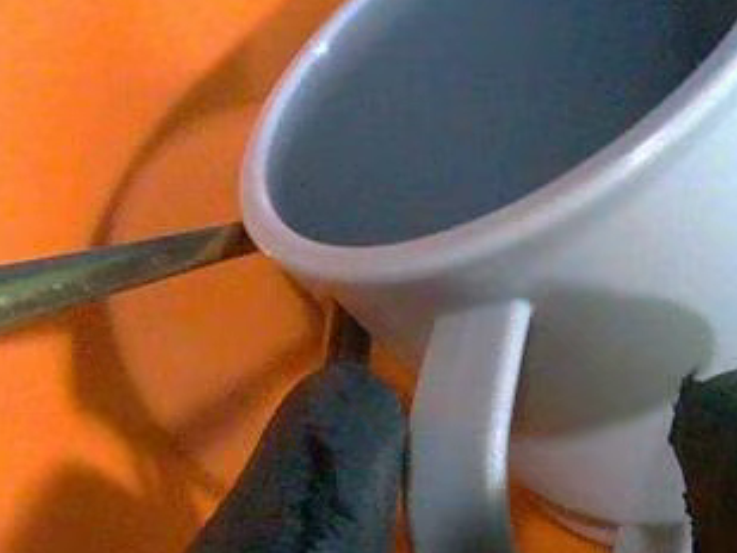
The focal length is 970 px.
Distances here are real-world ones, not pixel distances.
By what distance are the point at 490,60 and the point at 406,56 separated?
0.053 feet

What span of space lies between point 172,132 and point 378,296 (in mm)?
72

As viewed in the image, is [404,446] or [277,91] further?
[277,91]

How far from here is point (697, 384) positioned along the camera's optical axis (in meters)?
0.101

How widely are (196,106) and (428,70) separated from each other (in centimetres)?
4.0

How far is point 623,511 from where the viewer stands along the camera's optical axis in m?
0.134

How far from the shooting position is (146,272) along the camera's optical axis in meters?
0.129

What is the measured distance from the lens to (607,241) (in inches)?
3.79

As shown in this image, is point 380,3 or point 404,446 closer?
point 404,446

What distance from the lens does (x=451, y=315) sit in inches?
4.17

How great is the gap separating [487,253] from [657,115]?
22mm

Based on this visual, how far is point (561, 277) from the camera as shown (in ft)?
0.326

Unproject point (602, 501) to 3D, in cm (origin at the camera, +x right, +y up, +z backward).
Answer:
(3.3, -3.2, -13.3)

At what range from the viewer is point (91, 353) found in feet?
0.423

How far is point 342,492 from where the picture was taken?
7.9 centimetres

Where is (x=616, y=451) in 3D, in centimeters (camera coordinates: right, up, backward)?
(3.2, -2.3, -12.2)

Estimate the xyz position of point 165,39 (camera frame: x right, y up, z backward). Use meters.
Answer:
(-0.032, 0.038, -0.163)

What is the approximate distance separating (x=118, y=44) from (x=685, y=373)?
0.099 meters

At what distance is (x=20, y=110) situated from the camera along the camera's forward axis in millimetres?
138

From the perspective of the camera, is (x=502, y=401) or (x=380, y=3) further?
(x=380, y=3)

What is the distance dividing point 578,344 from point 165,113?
88 millimetres
